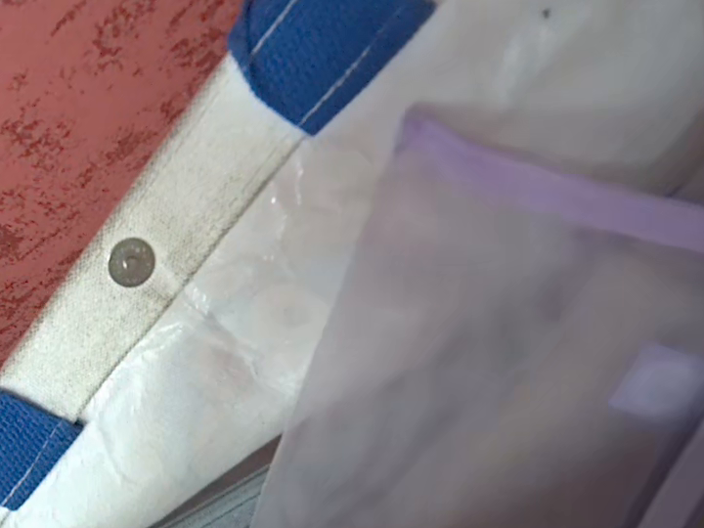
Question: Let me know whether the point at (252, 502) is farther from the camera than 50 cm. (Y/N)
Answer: N

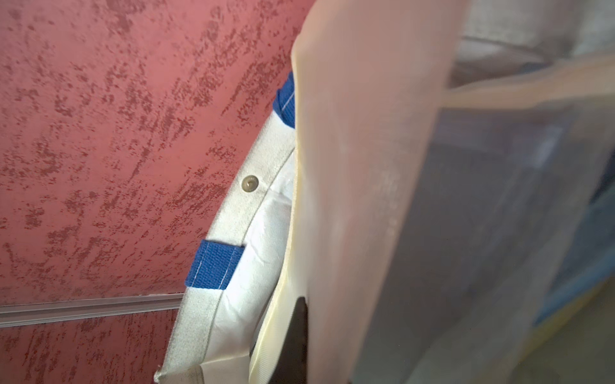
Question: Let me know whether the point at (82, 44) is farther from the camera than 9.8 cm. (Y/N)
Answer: Y

